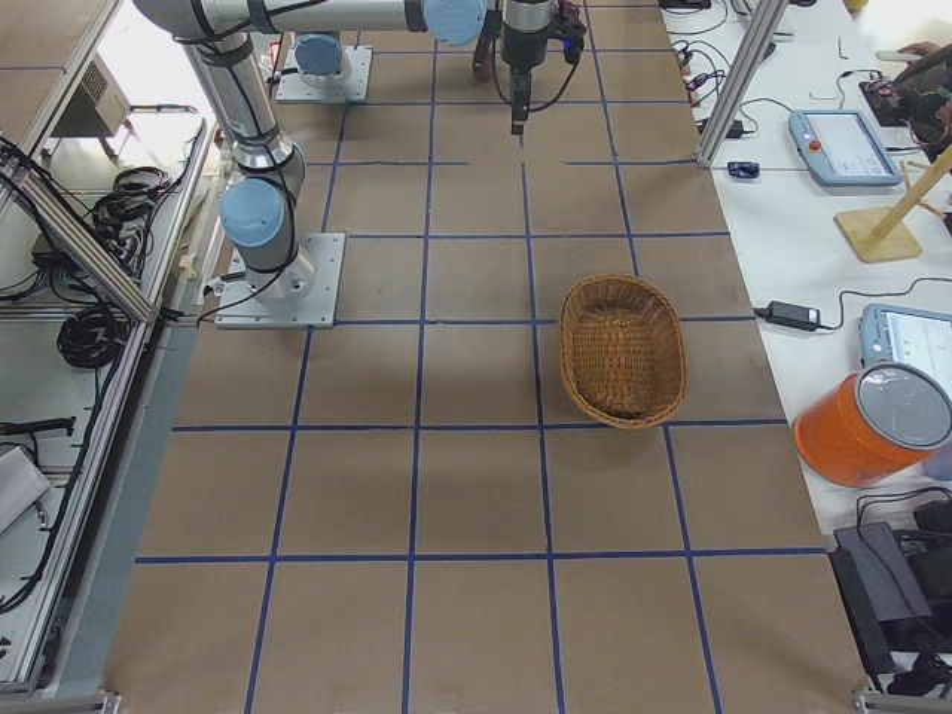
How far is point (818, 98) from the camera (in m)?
1.666
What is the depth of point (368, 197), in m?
1.363
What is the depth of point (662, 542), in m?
0.955
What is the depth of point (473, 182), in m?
1.396
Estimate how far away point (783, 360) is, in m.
1.216
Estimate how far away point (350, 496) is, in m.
1.001
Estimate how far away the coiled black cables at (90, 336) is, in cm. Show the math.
Edge pixels: (76, 365), (105, 307)
True size ≈ 21.4 cm
Size in pixels = √((105 - 76)² + (365 - 307)²) = 65 px
Focal length ≈ 550 px
Distance = focal length × true size / size in pixels = 550 × 21.4 / 65 = 181.1 cm
